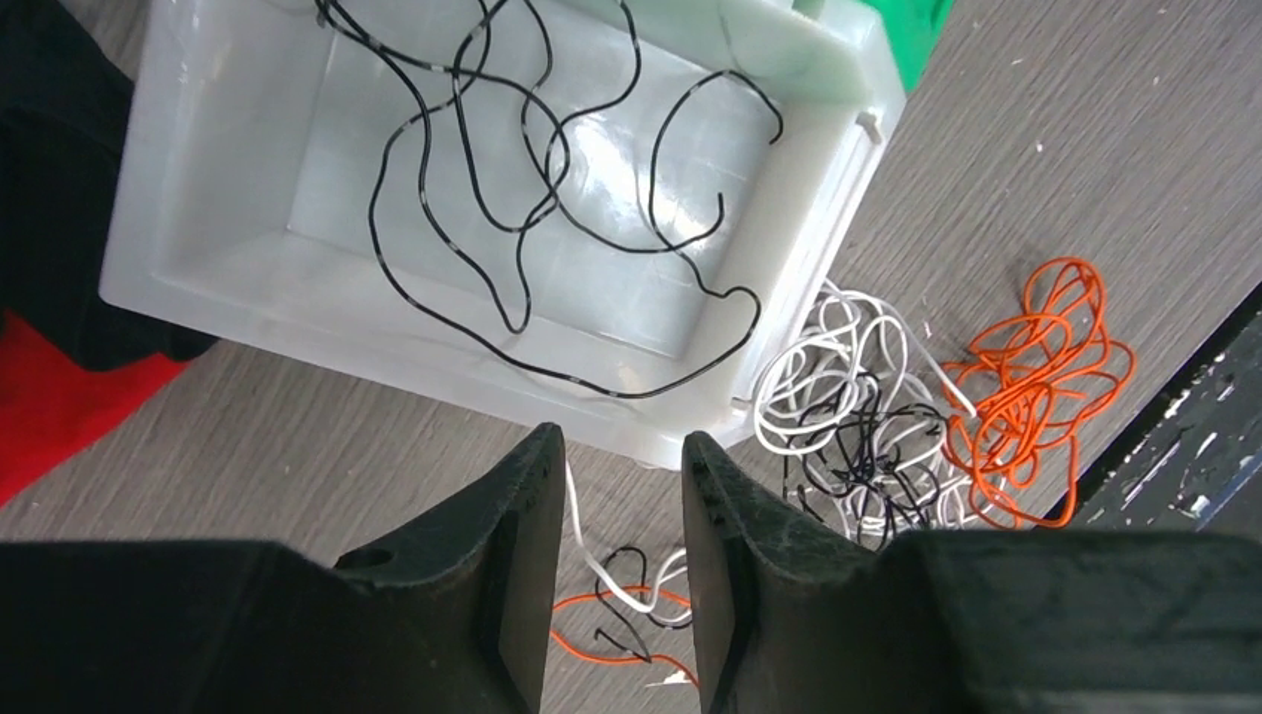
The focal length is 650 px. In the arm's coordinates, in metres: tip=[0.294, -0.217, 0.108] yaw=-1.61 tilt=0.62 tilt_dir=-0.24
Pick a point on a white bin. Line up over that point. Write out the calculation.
White bin: at (270, 110)
Spot straight below the gripper: (590, 346)
Error right in the picture ~ -0.090 m
Error up in the picture ~ 0.077 m
Picture right, in the arm's axes = (cos(yaw), sin(yaw)) = (cos(-1.61), sin(-1.61)) = (-0.039, -0.999)
Picture up, in the arm's axes = (-sin(yaw), cos(yaw)) = (0.999, -0.039)
Move = error right * picture right + error up * picture up = -0.090 * (-0.039, -0.999) + 0.077 * (0.999, -0.039) = (0.080, 0.087) m
Goal = tip + move = (0.294, -0.217) + (0.080, 0.087) = (0.374, -0.130) m
Distance to move = sqrt(0.080**2 + 0.087**2) = 0.118 m
Already lined up (within 0.02 m)? 0.118 >= 0.02, so no
